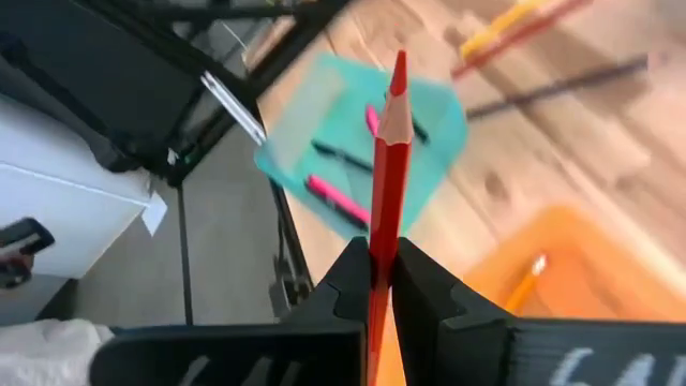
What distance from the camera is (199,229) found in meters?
2.414

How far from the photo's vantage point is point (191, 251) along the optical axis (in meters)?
2.391

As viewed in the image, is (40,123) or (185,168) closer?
(185,168)

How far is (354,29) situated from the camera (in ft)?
1.913

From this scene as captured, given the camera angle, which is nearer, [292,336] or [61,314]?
[292,336]

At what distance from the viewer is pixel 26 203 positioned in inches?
104.46

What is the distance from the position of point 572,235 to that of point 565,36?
0.212m

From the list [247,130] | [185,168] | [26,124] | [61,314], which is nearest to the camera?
[247,130]

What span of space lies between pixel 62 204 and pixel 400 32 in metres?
3.339

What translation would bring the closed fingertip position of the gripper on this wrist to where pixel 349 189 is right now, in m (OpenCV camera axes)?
(-0.009, -0.025, 0.361)

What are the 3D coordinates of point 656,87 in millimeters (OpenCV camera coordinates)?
(265, -92, 296)

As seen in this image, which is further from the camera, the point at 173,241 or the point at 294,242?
the point at 173,241

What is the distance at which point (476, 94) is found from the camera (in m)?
0.401

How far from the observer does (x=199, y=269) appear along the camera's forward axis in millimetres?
2251

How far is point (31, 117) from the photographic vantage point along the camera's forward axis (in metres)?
2.592

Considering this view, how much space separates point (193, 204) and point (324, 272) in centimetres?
242.0

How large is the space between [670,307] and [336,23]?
59.7cm

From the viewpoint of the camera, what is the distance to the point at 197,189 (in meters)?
2.634

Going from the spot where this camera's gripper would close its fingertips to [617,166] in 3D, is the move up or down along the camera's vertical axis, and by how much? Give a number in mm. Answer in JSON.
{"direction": "up", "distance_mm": 42}

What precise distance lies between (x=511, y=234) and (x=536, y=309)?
0.227ft

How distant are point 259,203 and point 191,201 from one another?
2.790ft

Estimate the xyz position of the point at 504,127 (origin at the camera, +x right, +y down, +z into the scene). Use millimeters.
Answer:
(165, -71, 367)

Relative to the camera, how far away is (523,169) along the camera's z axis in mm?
341

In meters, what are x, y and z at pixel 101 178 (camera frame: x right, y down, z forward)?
(-2.081, -0.129, 2.884)

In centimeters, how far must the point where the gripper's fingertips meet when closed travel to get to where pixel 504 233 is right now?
26.4

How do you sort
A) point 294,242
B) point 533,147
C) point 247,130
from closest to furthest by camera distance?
point 533,147 < point 294,242 < point 247,130

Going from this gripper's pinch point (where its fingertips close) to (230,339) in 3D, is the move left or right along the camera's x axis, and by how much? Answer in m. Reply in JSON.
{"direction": "left", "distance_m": 0.022}
